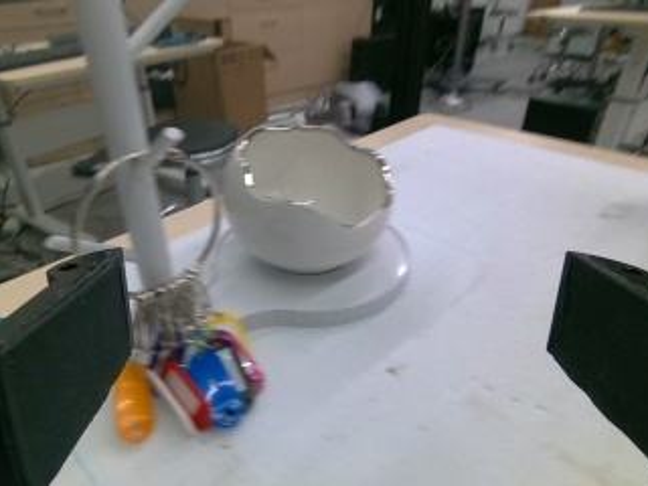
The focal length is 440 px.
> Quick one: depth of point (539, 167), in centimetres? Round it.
60 cm.
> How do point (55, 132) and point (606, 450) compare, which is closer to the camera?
Point (606, 450).
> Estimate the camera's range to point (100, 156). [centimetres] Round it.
219 cm.
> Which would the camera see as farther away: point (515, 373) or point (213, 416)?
Point (515, 373).
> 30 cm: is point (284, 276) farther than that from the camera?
Yep.
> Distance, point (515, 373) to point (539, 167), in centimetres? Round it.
39 cm.
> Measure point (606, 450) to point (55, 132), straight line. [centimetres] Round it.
190 cm.
